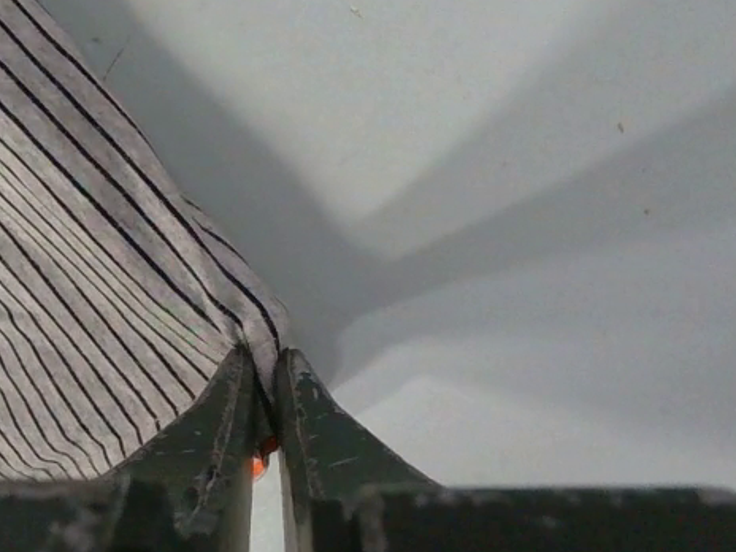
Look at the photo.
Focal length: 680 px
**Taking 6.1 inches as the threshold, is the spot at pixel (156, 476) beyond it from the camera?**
no

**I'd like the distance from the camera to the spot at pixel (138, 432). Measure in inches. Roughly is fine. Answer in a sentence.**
The estimated depth of the spot at pixel (138, 432) from the camera is 7 inches.

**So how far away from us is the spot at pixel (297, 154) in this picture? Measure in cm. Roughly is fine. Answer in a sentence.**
From the lens, the spot at pixel (297, 154) is about 14 centimeters away.

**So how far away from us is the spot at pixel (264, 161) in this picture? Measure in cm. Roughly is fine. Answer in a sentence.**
The spot at pixel (264, 161) lies at roughly 15 centimeters from the camera.

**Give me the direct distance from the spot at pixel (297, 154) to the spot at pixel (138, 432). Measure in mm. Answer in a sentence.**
The distance of the spot at pixel (297, 154) from the spot at pixel (138, 432) is about 82 millimeters.

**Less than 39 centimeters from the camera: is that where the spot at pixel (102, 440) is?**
yes

